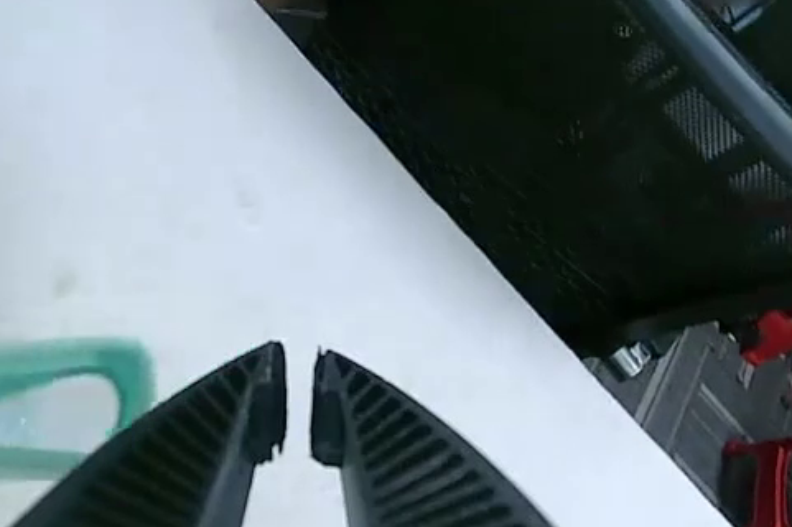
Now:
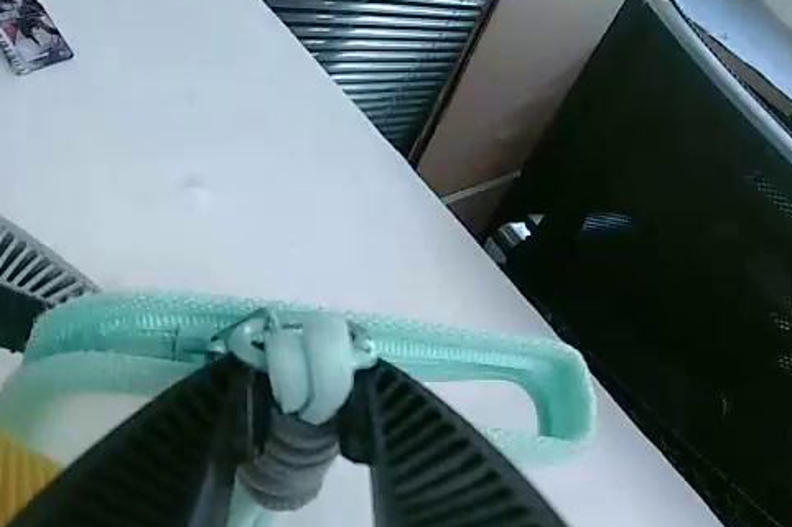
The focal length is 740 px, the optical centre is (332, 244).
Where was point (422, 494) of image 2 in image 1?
on the gripper
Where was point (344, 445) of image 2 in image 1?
on the gripper
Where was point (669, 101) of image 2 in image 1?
out of view
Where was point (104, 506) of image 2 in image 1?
on the gripper
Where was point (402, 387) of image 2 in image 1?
on the gripper
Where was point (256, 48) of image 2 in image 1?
out of view
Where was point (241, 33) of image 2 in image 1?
out of view
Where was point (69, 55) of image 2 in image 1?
out of view
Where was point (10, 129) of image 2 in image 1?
out of view
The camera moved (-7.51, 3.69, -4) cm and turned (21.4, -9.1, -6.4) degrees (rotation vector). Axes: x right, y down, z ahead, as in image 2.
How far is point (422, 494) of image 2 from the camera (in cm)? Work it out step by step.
In image 1: it moves with the camera, so can't triangulate
Depth ≈ 9.6 cm
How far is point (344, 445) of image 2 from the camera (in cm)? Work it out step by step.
In image 1: it moves with the camera, so can't triangulate
Depth ≈ 12.4 cm
